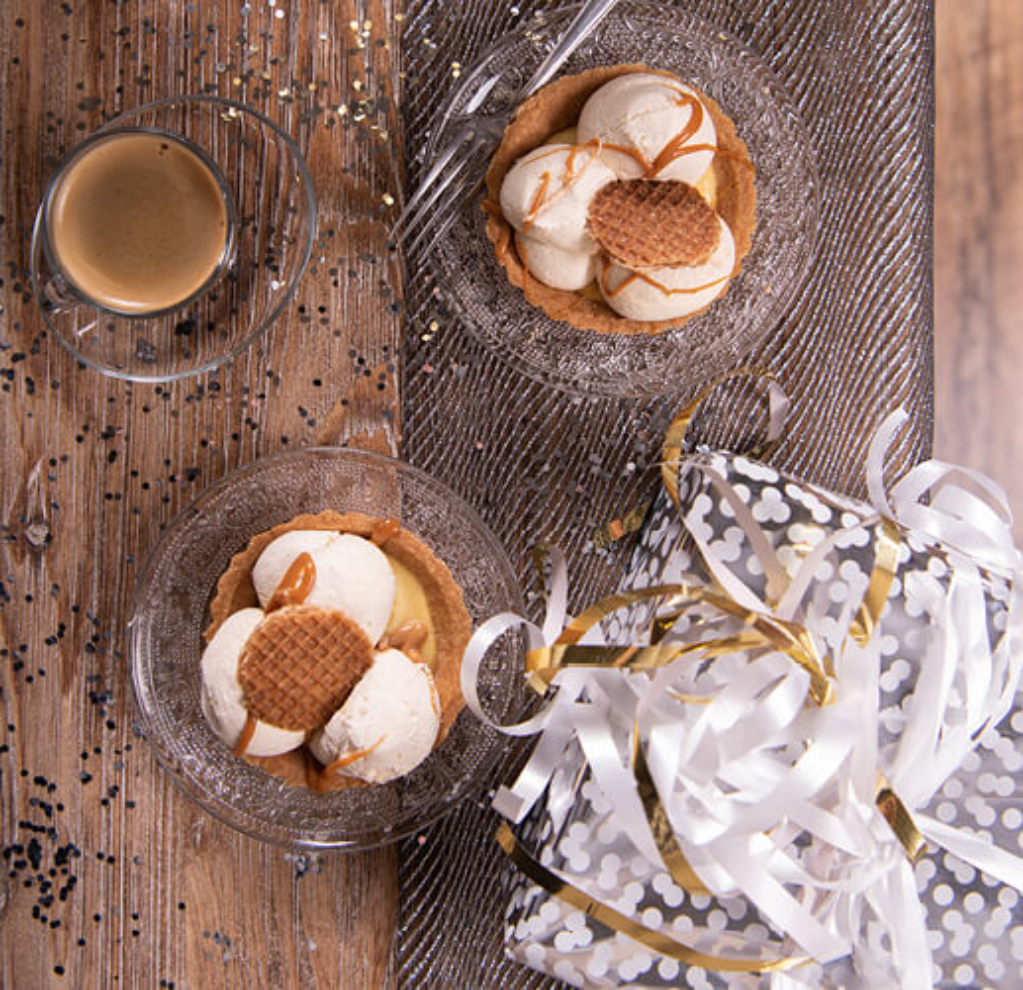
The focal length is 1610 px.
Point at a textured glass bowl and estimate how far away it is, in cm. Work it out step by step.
Pixel: (188, 614)
Edge pixels: (311, 448), (311, 848)
Span in the image = 848 - 448 = 400 px
Physical span ~ 15.1 cm
Distance = focal length * physical span / span in the image = 1610 * 15.1 / 400 = 60.8 cm
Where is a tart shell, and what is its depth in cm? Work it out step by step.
Pixel: (564, 115)
Edge pixels: (483, 204), (754, 185)
Span in the image = sqrt((754 - 483)**2 + (204 - 185)**2) = 272 px
Physical span ~ 10.0 cm
Distance = focal length * physical span / span in the image = 1610 * 10.0 / 272 = 59.2 cm
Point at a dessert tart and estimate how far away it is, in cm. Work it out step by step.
Pixel: (335, 650)
Edge pixels: (289, 783), (380, 519)
Span in the image = sqrt((380 - 289)**2 + (783 - 519)**2) = 279 px
Physical span ~ 9.9 cm
Distance = focal length * physical span / span in the image = 1610 * 9.9 / 279 = 57.1 cm
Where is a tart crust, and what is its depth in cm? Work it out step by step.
Pixel: (424, 577)
Edge pixels: (216, 587), (464, 652)
Span in the image = sqrt((464 - 216)**2 + (652 - 587)**2) = 256 px
Physical span ~ 9.4 cm
Distance = focal length * physical span / span in the image = 1610 * 9.4 / 256 = 59.1 cm
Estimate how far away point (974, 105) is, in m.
0.659
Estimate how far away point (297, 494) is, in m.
0.610
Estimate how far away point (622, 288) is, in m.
0.580
